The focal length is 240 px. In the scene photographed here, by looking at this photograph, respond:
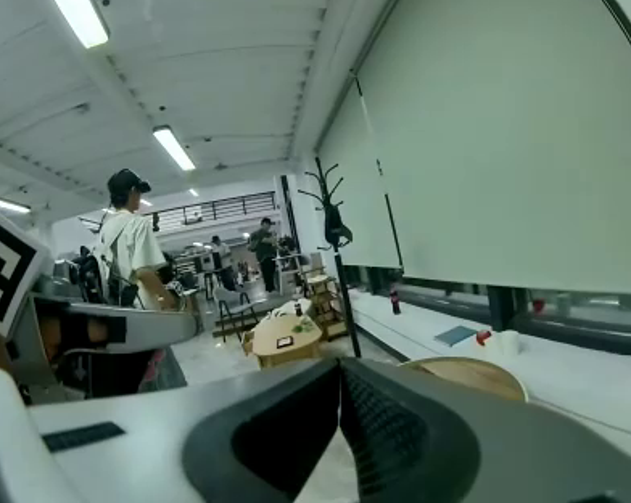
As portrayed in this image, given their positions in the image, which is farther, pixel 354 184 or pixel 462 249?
pixel 354 184

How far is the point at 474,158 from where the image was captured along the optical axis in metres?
0.982

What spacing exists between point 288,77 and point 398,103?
1506 millimetres

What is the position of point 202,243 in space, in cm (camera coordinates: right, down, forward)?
(-244.7, -16.0, 508.9)

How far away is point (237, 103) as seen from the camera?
2573mm

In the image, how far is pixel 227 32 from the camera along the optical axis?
1.556 meters

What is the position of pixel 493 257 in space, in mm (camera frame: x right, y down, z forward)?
(860, 39, 1003)

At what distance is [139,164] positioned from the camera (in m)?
3.270

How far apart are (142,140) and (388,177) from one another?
3.129 metres

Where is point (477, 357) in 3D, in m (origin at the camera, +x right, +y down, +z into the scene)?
(0.749, 0.514, 0.955)

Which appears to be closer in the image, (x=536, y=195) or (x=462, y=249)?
(x=536, y=195)

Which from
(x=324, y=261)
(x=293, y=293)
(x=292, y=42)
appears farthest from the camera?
(x=293, y=293)

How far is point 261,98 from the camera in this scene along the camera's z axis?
2588 millimetres

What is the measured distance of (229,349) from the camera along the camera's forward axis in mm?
3115

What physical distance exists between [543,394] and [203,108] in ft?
11.799

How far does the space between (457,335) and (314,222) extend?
293.9 centimetres

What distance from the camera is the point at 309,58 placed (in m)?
2.059

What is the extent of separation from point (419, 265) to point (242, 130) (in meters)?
2.980

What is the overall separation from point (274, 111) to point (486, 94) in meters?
2.715

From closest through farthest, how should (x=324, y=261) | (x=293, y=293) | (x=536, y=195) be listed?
(x=536, y=195) → (x=324, y=261) → (x=293, y=293)

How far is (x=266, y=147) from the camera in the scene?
3.836 m

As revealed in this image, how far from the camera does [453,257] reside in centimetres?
128.8

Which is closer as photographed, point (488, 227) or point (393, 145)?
point (488, 227)
